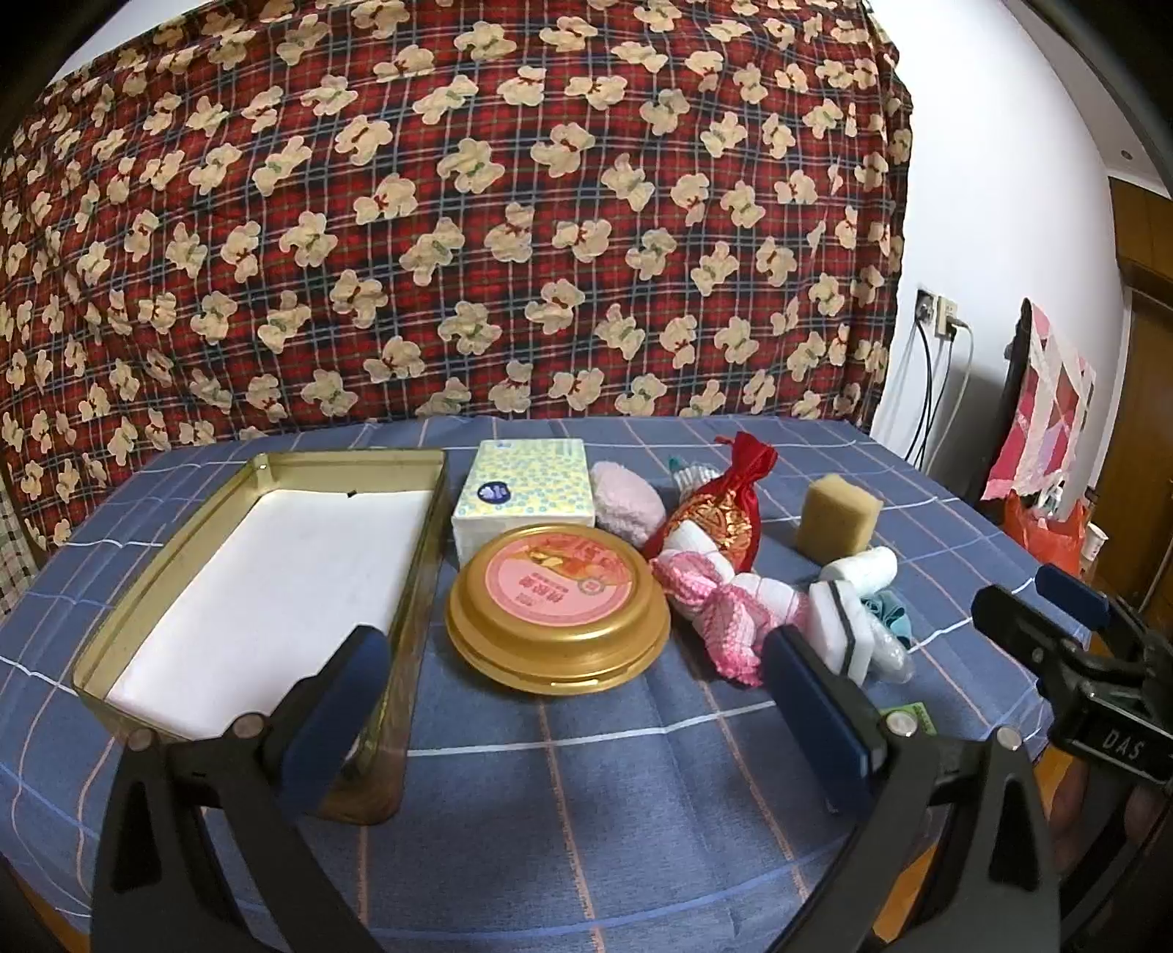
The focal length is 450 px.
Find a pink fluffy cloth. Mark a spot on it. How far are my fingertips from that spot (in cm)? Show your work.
Where the fingertips would meet: at (572, 617), depth ≈ 13.1 cm
Pink fluffy cloth: at (629, 507), depth ≈ 31.2 cm
Ahead = object depth - fingertip depth = 31.2 - 13.1 = 18.1 cm
Right of the fingertips ≈ 3.9 cm
Down from the fingertips ≈ -3.0 cm
Distance = sqrt(ahead^2 + right^2 + down^2) = sqrt(18.1^2 + 3.9^2 + (-3.0)^2) = 18.8 cm
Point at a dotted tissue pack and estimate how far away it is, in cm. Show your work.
Pixel: (519, 484)
Edges: (456, 506), (590, 483)
Span in the image = sqrt((590 - 456)^2 + (506 - 483)^2) = 136 px
Physical span ≈ 9.4 cm
Depth = focal length * physical span / span in the image = 450 * 9.4 / 136 = 31.1 cm
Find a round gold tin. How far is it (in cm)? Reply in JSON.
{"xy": [556, 610], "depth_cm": 20.4}
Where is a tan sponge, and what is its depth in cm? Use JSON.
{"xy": [841, 514], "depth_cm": 30.2}
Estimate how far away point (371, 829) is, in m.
0.139
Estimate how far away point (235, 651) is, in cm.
20.2
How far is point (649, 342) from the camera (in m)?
0.586
